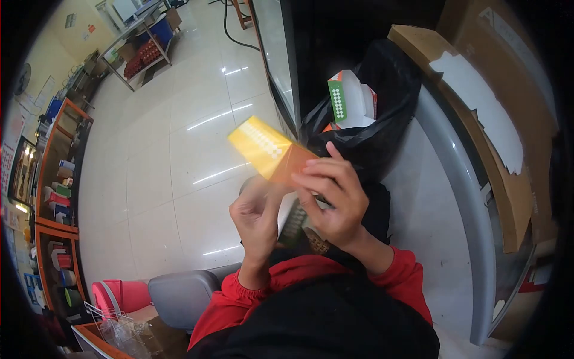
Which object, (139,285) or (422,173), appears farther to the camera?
(139,285)

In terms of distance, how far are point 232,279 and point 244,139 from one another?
0.859ft

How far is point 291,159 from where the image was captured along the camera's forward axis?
0.661 feet

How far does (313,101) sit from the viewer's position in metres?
0.55

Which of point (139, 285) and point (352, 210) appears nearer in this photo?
point (352, 210)

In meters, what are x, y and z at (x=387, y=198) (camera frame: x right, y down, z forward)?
(0.364, 0.070, 0.569)

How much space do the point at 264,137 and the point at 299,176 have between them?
0.06 meters

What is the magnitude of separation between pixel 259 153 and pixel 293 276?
0.35 meters

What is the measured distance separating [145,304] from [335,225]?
134.8 cm

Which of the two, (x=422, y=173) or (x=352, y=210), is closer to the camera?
(x=352, y=210)

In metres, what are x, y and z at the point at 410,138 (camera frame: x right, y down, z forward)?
(0.321, -0.100, 0.378)

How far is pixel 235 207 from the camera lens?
209 millimetres

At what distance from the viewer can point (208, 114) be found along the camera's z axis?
1.41 m

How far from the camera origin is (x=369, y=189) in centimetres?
59.9

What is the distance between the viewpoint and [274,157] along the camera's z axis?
0.20 m

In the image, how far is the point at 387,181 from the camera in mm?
567

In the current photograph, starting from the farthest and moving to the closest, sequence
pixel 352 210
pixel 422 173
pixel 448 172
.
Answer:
pixel 422 173
pixel 448 172
pixel 352 210

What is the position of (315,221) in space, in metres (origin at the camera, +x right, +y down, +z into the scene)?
(0.037, 0.050, 0.207)

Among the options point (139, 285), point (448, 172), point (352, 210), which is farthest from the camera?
point (139, 285)

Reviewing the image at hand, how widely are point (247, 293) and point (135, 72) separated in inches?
100.86

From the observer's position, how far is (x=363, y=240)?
241 mm

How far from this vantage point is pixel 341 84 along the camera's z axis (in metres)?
0.38

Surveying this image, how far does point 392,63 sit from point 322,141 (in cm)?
27.6
